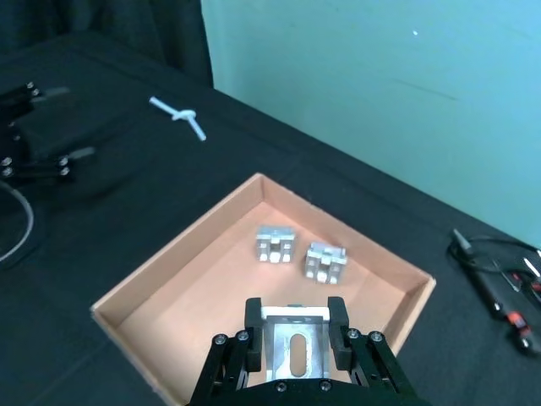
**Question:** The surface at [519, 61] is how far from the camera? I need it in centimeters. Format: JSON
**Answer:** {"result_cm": 50.1}

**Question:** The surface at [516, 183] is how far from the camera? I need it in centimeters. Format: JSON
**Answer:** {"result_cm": 61.5}

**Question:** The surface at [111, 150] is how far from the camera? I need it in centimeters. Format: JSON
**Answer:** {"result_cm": 44.6}

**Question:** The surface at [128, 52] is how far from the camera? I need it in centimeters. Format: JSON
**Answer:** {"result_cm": 62.3}

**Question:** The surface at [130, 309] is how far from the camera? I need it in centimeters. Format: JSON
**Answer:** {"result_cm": 29.6}

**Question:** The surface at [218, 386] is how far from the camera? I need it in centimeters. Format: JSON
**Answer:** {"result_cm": 11.8}

